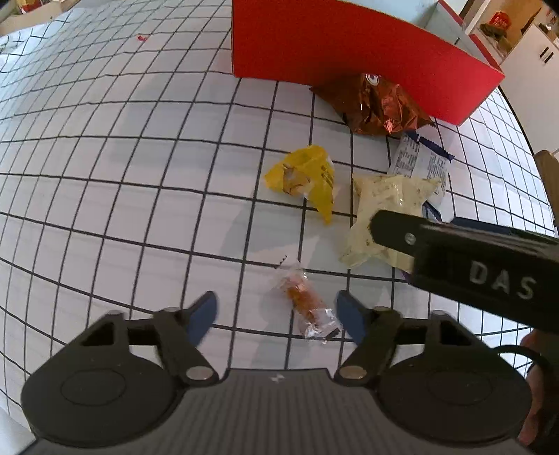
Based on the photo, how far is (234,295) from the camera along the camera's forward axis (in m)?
0.176

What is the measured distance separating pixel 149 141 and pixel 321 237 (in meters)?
0.171

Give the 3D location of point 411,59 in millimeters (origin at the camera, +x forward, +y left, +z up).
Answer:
(179, -126, 161)

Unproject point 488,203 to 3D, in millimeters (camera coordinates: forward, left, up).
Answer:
(229, -247, 35)

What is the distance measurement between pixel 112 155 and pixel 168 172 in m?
0.065

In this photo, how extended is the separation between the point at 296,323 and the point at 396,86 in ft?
0.701

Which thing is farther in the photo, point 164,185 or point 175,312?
point 164,185

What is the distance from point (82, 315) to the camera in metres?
0.156

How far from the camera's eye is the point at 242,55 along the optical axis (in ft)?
0.678

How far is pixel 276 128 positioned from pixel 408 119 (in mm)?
119

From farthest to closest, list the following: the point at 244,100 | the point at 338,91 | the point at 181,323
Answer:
the point at 244,100
the point at 338,91
the point at 181,323

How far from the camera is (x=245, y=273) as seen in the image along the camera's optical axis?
0.182 m

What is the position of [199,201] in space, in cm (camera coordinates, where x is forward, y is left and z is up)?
(19.4, 5.9, 2.4)

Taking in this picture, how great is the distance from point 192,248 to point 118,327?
110mm

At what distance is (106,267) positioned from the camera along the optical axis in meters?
0.170

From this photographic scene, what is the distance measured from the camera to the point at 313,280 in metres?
0.185

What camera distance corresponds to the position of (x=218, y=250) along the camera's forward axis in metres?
0.184

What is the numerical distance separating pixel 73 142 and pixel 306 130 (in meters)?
0.239

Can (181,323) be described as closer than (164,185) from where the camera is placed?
Yes

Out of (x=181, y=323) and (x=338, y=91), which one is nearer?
(x=181, y=323)

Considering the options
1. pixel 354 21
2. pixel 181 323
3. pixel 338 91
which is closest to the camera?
pixel 181 323

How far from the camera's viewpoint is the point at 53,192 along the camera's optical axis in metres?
0.181

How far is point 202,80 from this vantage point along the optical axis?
9.14 inches
